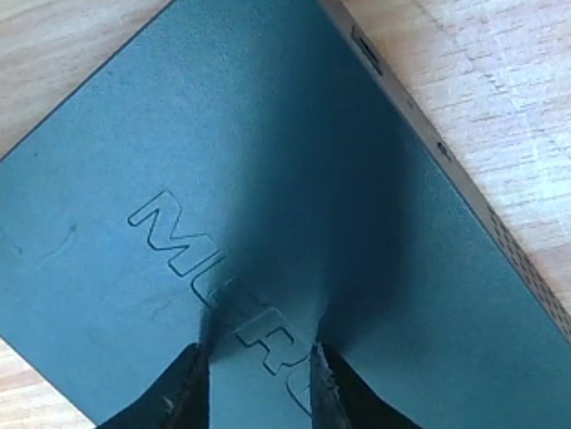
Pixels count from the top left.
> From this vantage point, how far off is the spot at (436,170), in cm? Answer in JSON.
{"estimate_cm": 12.8}
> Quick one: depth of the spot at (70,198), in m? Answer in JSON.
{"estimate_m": 0.138}
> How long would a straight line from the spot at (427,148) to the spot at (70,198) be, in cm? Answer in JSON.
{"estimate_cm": 6.9}
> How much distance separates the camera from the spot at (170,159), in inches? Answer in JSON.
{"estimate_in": 5.2}
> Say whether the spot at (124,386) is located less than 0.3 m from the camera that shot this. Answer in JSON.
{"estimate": true}
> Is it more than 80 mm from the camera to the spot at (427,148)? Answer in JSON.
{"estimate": true}
